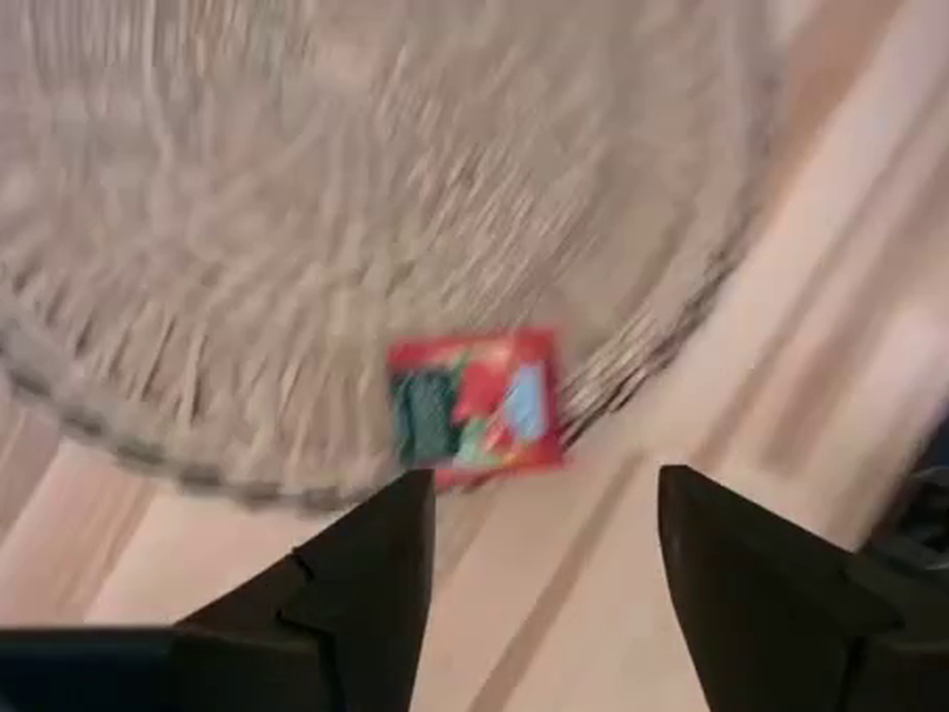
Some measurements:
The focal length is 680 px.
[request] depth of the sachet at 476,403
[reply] 30.5cm
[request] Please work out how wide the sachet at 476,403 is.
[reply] 7.7cm
